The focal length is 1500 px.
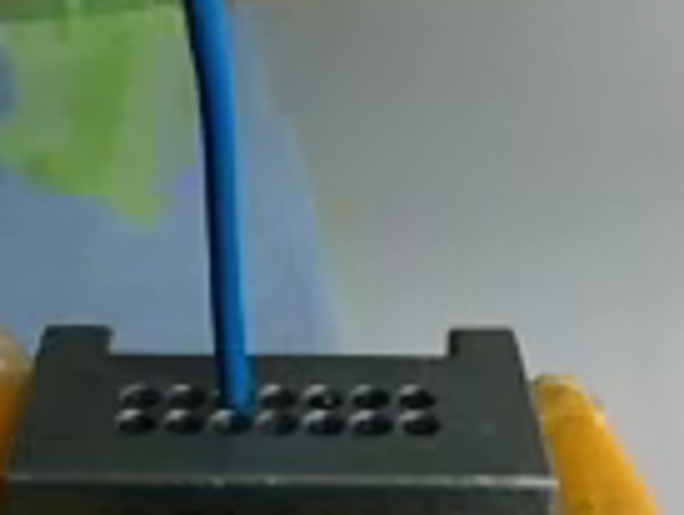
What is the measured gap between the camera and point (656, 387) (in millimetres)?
906

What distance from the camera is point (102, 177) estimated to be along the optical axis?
0.515 m

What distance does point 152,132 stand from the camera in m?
0.518

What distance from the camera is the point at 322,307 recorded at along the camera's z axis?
0.724 m

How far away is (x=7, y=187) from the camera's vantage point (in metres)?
0.659

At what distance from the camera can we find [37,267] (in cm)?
68.8

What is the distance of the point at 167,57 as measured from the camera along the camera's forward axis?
0.523m

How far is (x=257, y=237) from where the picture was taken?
26.44 inches
